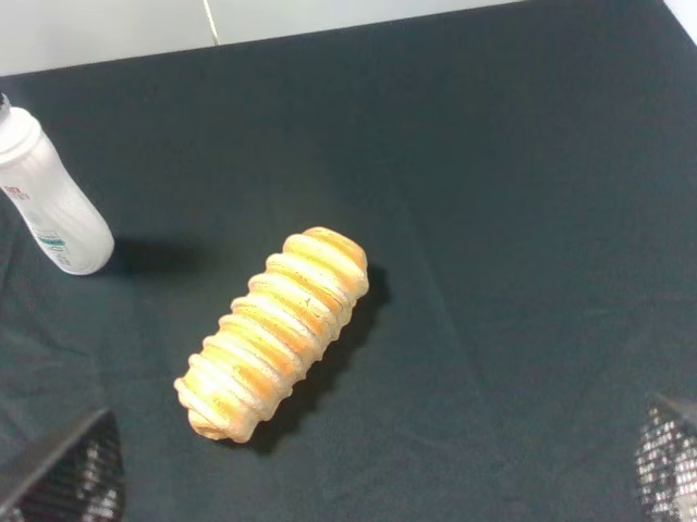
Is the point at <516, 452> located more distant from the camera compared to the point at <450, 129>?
no
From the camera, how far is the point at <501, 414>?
40.0 cm
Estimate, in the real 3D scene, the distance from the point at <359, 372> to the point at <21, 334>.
22.9 cm
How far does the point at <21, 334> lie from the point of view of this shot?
44.9 cm
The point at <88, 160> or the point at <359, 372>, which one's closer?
the point at <359, 372>
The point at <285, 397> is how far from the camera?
41.0 cm
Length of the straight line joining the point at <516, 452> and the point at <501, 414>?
2.4 cm
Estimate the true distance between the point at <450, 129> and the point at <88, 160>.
30.1 cm
